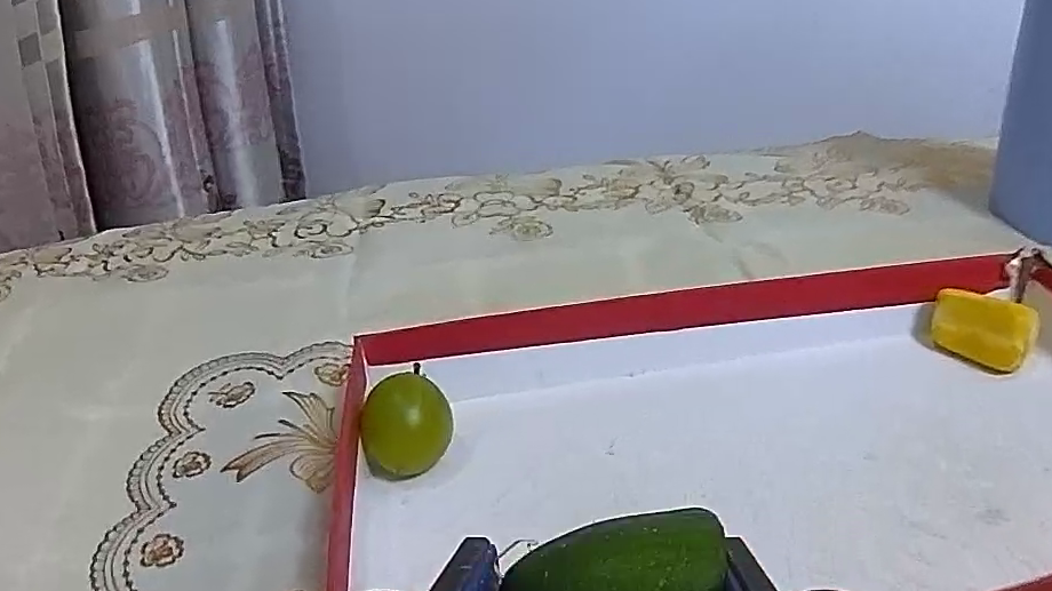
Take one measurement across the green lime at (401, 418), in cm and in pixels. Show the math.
Actual size ≈ 3.6 cm
Endpoints: (384, 379), (426, 472)
Apparent size = √((426 - 384)² + (472 - 379)²) = 102 px
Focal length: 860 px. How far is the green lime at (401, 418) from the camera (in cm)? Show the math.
Depth = focal length · actual size / apparent size = 860 · 3.6 / 102 = 30.4 cm
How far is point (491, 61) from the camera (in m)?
1.189
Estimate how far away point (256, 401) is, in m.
0.353
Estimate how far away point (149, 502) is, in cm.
29.5
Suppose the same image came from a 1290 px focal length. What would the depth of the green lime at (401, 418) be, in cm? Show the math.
Depth = focal length · actual size / apparent size = 1290 · 3.6 / 102 = 45.5 cm
